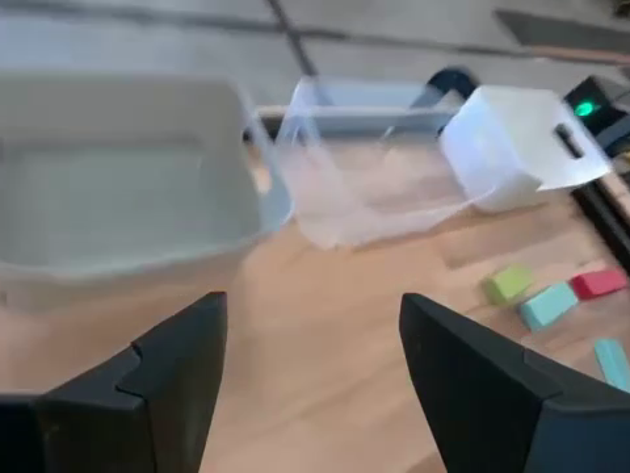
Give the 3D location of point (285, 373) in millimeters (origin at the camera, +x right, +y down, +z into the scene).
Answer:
(-23, 102, 315)

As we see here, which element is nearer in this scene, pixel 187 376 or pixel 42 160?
pixel 187 376

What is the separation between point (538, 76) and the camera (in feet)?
10.004

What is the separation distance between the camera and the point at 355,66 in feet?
6.995

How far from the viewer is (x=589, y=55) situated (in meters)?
3.764

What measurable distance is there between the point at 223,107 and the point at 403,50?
234.9 cm

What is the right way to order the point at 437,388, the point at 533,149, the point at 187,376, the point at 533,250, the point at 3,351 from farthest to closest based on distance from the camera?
the point at 533,149 → the point at 533,250 → the point at 3,351 → the point at 437,388 → the point at 187,376

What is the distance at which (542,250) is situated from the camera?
0.554 metres

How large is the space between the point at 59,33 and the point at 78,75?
1.503m

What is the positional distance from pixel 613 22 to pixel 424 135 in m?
5.313

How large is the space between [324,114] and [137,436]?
40.5 cm

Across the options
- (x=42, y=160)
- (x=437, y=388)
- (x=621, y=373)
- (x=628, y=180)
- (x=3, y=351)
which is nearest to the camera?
(x=437, y=388)

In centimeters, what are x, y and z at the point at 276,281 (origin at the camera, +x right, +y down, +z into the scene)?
(-3.3, 3.7, 35.1)

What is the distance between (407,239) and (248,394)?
23.6 centimetres

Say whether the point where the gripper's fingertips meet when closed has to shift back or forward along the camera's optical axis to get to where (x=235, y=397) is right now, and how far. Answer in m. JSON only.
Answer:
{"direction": "forward", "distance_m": 0.180}

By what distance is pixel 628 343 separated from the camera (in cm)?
53.8

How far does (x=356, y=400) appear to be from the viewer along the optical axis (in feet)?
1.090

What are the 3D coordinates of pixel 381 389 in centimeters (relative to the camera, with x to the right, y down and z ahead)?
(5.3, 12.4, 34.7)

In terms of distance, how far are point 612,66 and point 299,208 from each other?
14.884 ft

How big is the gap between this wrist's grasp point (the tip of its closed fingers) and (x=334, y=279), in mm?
270

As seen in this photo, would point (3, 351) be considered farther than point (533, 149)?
No

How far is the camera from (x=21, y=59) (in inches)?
51.40

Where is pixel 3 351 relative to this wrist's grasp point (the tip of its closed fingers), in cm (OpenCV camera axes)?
(-18.8, 4.9, 12.9)

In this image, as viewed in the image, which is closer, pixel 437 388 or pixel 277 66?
pixel 437 388

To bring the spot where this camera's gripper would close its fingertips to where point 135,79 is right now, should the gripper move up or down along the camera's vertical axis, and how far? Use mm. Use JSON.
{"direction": "up", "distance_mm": 130}

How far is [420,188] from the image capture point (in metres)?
0.500

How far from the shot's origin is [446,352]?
0.086 m
